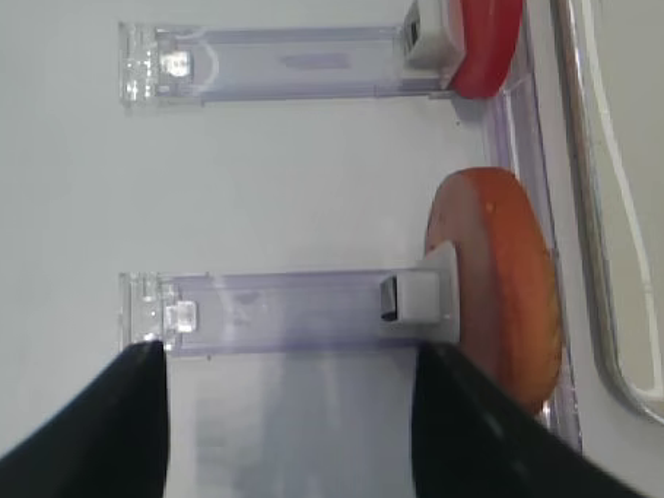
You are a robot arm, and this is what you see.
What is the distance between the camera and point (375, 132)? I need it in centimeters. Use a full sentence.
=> Along the camera's viewing axis, point (375, 132) is 32.2 cm out.
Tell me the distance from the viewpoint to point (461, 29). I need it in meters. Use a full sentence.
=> The range from the camera to point (461, 29) is 0.285 m.
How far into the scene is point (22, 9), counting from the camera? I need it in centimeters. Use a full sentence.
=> The distance from the camera to point (22, 9) is 31.3 cm.
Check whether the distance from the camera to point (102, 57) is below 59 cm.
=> Yes.
